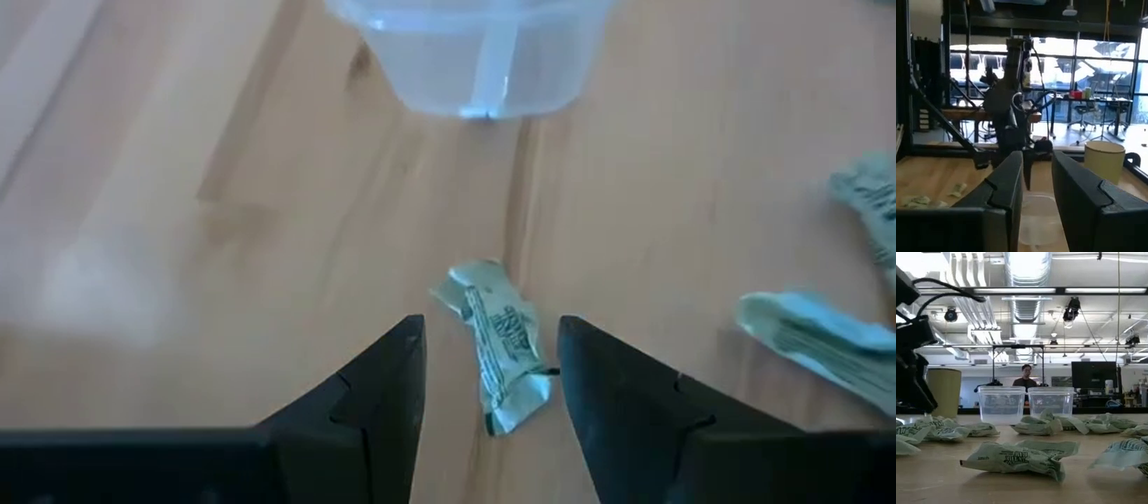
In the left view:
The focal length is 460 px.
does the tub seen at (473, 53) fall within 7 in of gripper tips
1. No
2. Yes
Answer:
2.
